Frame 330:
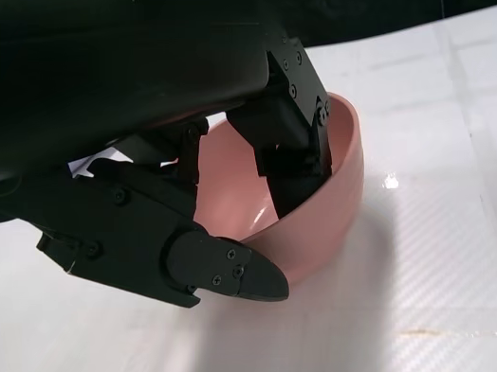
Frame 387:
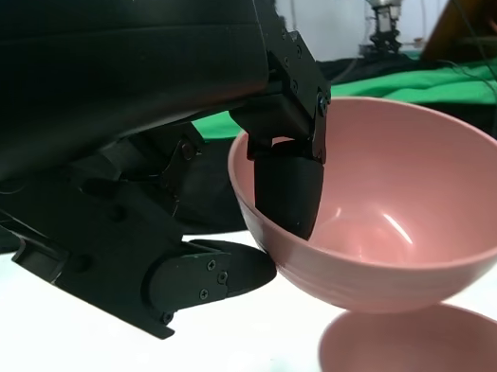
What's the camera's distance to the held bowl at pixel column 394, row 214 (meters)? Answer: 0.212 m
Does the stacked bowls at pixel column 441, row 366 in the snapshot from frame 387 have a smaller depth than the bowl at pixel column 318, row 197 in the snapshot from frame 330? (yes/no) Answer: no
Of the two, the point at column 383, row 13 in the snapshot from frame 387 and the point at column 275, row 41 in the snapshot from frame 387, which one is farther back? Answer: the point at column 383, row 13 in the snapshot from frame 387
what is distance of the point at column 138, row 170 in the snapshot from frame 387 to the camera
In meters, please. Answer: 0.129 m
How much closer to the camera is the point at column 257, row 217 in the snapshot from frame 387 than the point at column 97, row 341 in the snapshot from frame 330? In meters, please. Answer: 0.094 m
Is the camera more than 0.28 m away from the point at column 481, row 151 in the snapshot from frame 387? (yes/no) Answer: no
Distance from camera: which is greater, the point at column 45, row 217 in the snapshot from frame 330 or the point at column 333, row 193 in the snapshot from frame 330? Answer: the point at column 333, row 193 in the snapshot from frame 330
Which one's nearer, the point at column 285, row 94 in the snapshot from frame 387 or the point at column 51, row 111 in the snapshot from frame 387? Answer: the point at column 51, row 111 in the snapshot from frame 387
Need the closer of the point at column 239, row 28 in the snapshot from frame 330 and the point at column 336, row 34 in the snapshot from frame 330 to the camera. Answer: the point at column 239, row 28 in the snapshot from frame 330
